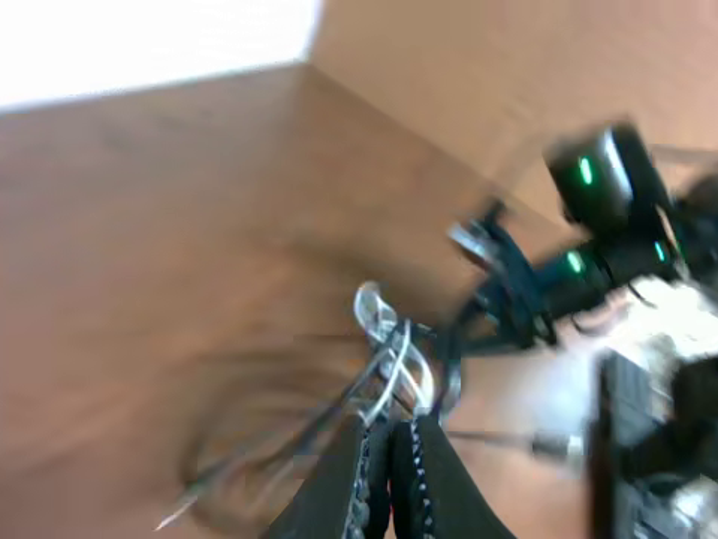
**What's the depth to the surface at (59, 402)?**
The surface at (59, 402) has a depth from the camera of 0.342 meters.

**What's the depth to the surface at (521, 475)?**
The surface at (521, 475) has a depth from the camera of 0.440 meters.

**What's the depth to the surface at (299, 72)?**
The surface at (299, 72) has a depth from the camera of 1.009 meters.

**What's the depth to the surface at (404, 120)?**
The surface at (404, 120) has a depth from the camera of 0.978 meters.

**What's the depth to the surface at (172, 202)?**
The surface at (172, 202) has a depth from the camera of 0.542 meters.

**What's the depth to the surface at (141, 217)?**
The surface at (141, 217) has a depth from the camera of 0.508 meters.

**What's the depth of the surface at (192, 488) in this frame?**
The photo places the surface at (192, 488) at a depth of 0.330 meters.

